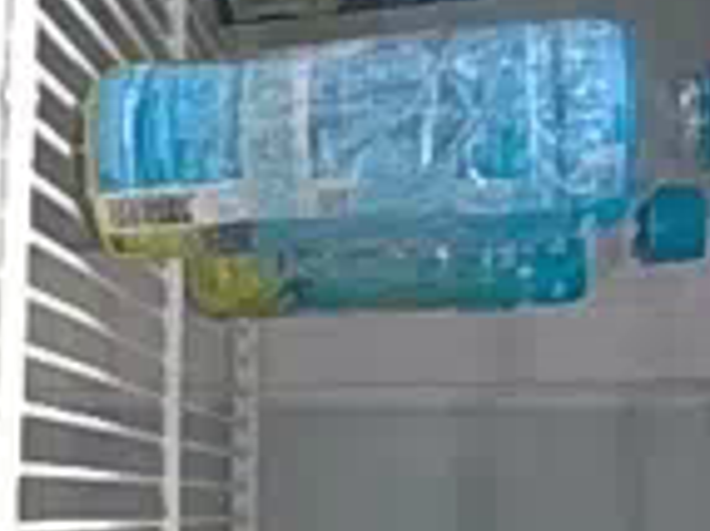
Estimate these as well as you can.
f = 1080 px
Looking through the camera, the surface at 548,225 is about 339 mm away.
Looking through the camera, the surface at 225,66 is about 341 mm away.
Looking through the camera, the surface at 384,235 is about 345 mm away.
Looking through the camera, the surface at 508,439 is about 605 mm away.
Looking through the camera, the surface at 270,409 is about 614 mm away.
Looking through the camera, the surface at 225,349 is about 595 mm away.
